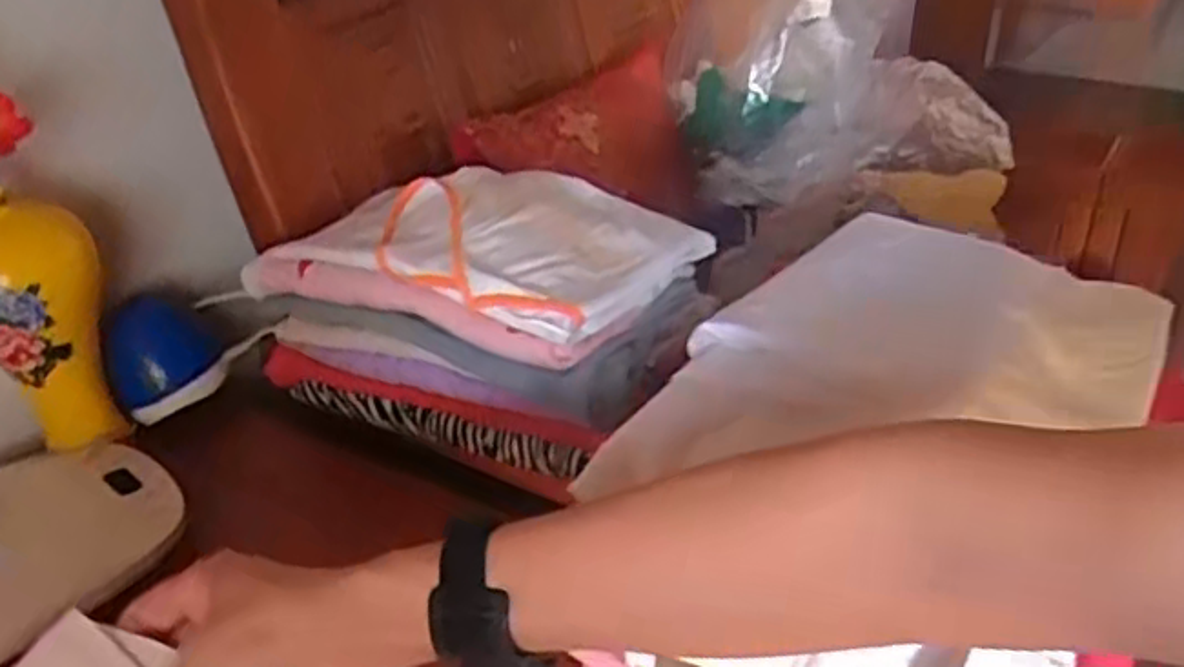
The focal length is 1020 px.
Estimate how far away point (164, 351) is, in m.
0.763
